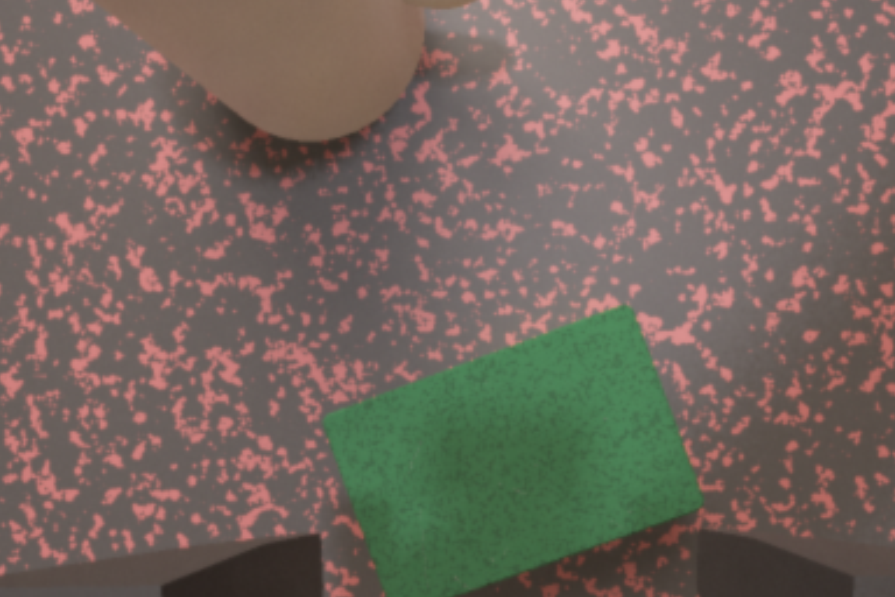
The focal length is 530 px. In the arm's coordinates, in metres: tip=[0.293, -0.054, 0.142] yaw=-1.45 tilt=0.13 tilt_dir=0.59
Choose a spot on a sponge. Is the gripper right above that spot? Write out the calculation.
Sponge: pixel (513, 460)
Spot straight below the gripper: (522, 477)
Error right in the picture ≈ -0.002 m
Error up in the picture ≈ 0.005 m
Picture right, in the arm's axes = (cos(yaw), sin(yaw)) = (cos(-1.45), sin(-1.45)) = (0.121, -0.993)
Picture up, in the arm's axes = (-sin(yaw), cos(yaw)) = (0.993, 0.121)
Move = error right × picture right + error up × picture up = -0.002 × (0.121, -0.993) + 0.005 × (0.993, 0.121) = (0.005, 0.003) m
Goal = tip + move = (0.293, -0.054) + (0.005, 0.003) = (0.298, -0.051) m
Length of the move = √(0.005² + 0.003²) = 0.006 m
Lined up (within 0.02 m)? 0.006 < 0.02, so yes
